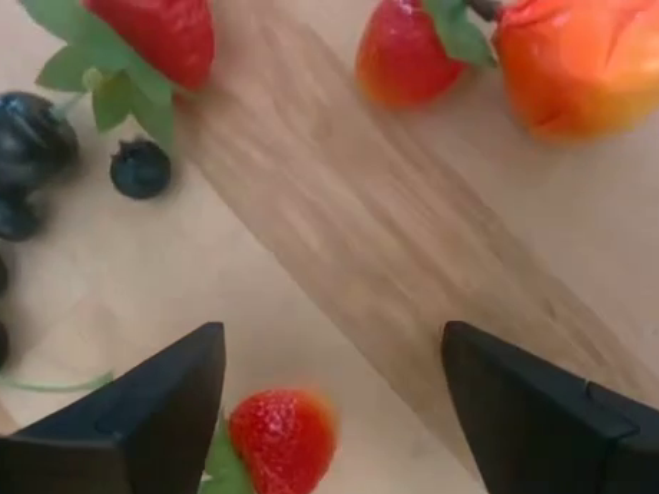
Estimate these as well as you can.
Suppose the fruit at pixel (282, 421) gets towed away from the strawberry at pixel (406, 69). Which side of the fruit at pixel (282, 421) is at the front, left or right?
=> Left
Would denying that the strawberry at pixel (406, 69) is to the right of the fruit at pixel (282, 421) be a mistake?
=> Yes
